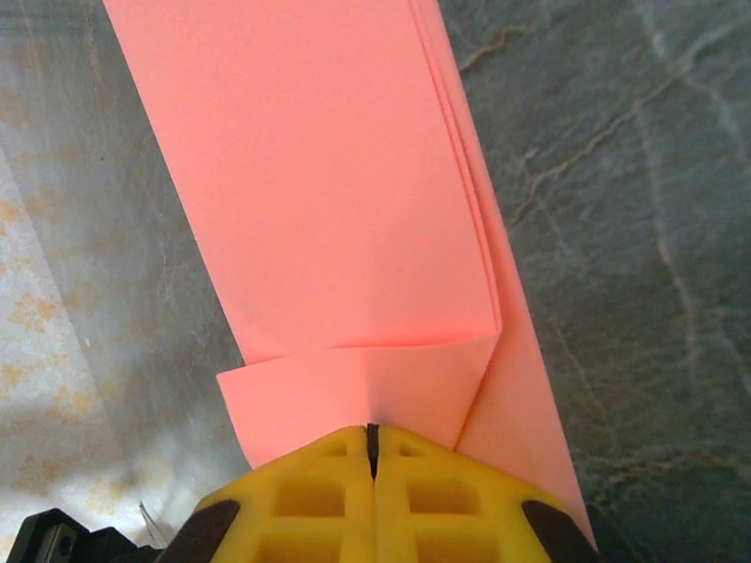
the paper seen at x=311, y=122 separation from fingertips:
6 cm
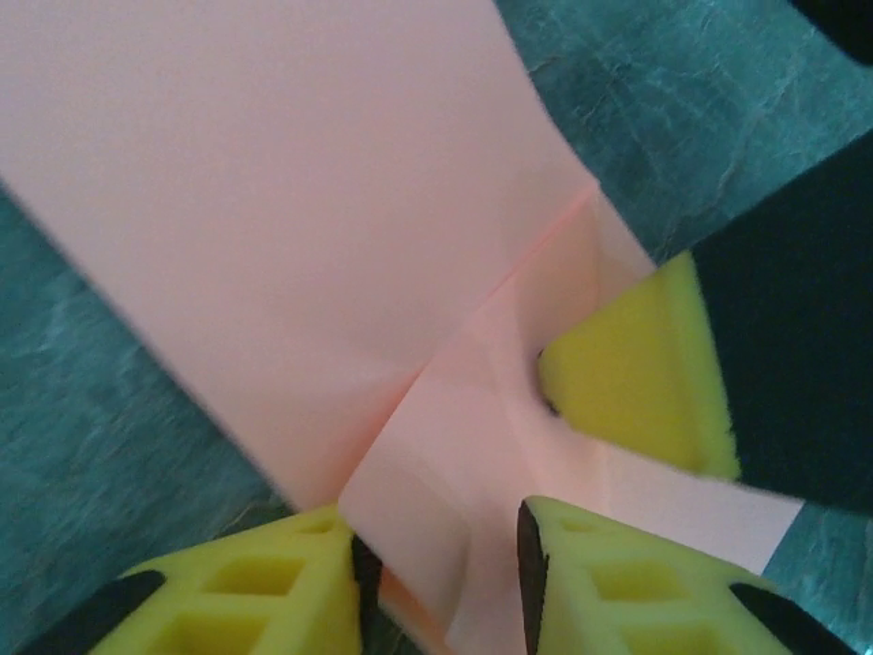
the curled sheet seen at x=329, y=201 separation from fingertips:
6 cm
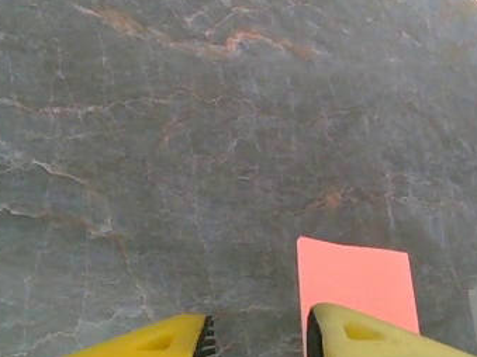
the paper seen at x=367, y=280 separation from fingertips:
26 cm
